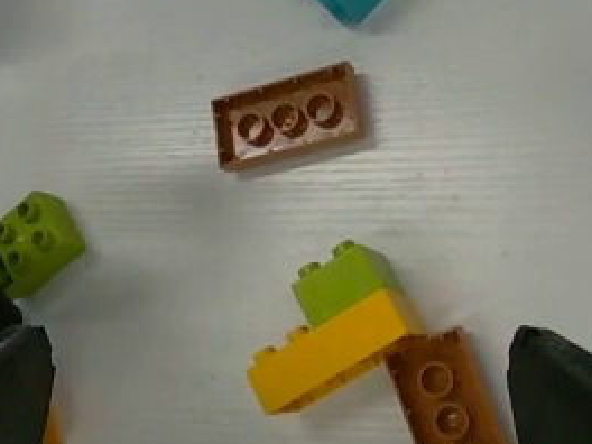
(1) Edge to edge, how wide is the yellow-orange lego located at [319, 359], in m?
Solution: 0.022 meters
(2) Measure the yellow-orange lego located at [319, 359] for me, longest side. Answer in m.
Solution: 0.065 meters
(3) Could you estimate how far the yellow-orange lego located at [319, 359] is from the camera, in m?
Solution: 0.325 meters
